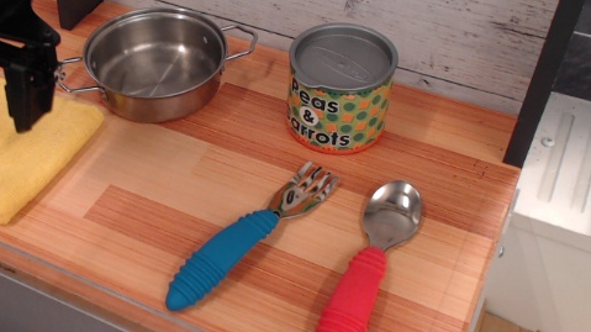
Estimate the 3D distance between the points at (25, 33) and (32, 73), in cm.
2.2
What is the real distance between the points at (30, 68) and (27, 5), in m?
0.039
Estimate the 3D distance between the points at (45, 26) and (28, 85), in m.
0.033
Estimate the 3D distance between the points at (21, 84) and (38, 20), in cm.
3.6
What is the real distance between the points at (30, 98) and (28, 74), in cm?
1.5
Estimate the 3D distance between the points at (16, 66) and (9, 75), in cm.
0.9
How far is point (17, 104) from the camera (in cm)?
41.6
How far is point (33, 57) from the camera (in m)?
0.399
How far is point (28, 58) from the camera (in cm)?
40.0
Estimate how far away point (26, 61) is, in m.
0.399
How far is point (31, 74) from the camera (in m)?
0.402
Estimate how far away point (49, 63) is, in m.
0.401
